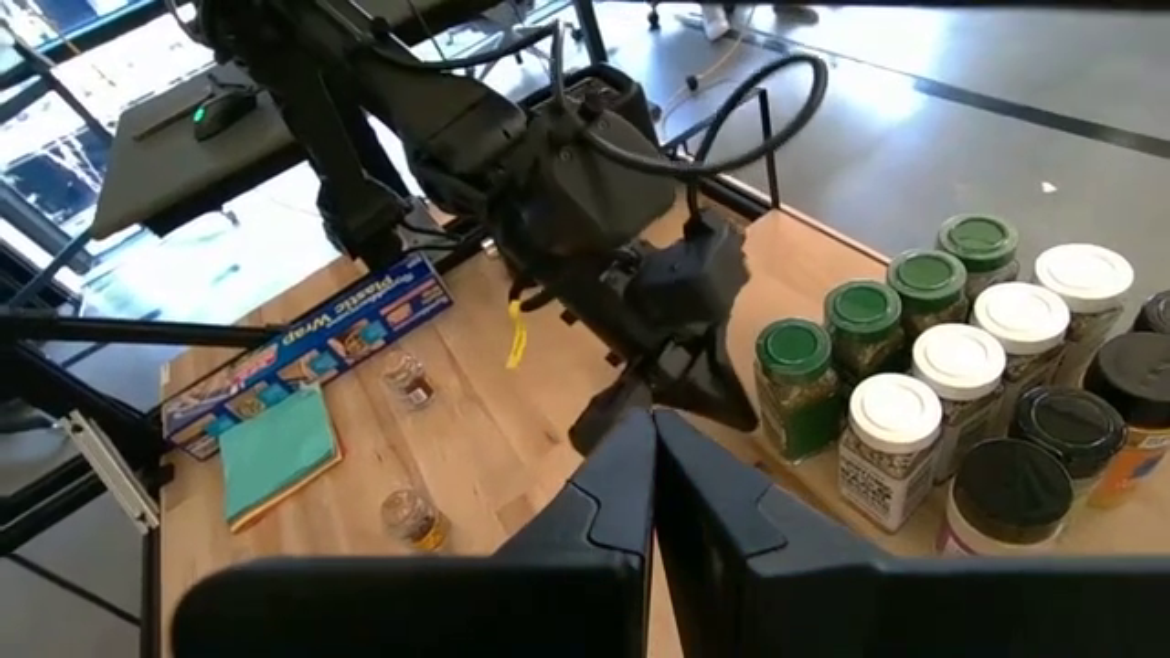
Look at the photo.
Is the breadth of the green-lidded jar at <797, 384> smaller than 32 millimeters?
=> No
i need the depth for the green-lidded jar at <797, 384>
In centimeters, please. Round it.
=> Maybe 36 centimeters.
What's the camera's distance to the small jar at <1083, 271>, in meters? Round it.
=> Maybe 0.34 meters.
